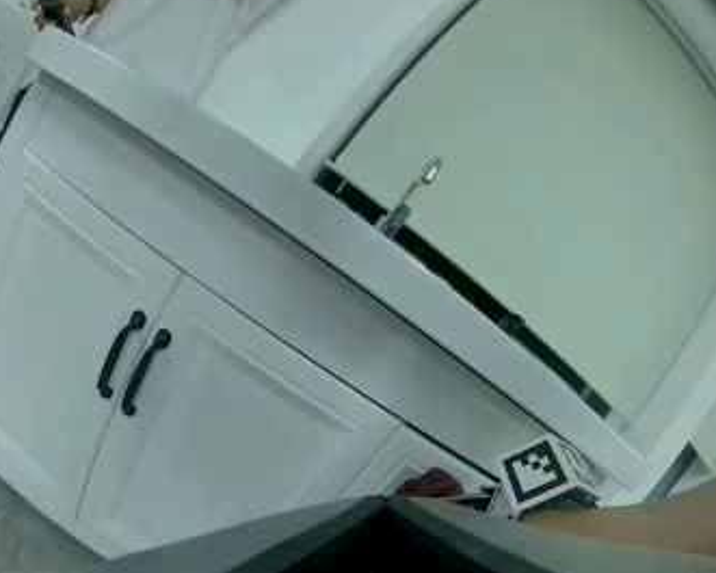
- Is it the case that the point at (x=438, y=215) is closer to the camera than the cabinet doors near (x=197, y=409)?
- No
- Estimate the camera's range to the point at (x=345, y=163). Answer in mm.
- 938 millimetres
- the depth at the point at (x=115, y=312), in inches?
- 12.6 inches
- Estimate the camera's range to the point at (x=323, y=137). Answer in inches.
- 31.6 inches
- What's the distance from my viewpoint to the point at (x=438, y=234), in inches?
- 37.4 inches
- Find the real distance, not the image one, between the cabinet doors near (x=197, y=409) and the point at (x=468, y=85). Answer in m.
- 1.109 metres
